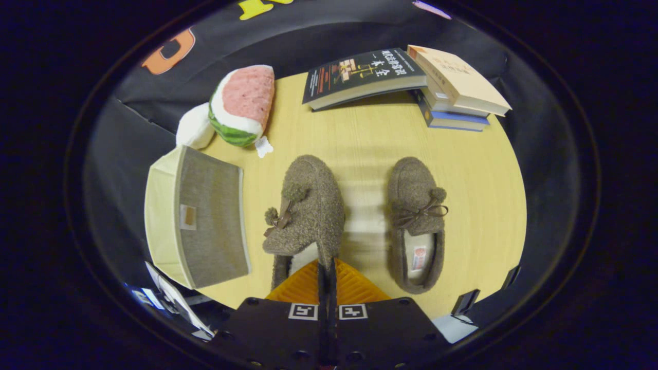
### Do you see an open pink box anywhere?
no

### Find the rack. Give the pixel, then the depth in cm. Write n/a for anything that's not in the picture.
n/a

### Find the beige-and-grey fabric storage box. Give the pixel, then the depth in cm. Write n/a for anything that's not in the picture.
(198, 216), 20.2 cm

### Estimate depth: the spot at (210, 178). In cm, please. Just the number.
24.9

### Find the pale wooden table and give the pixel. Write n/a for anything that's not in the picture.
(360, 139)

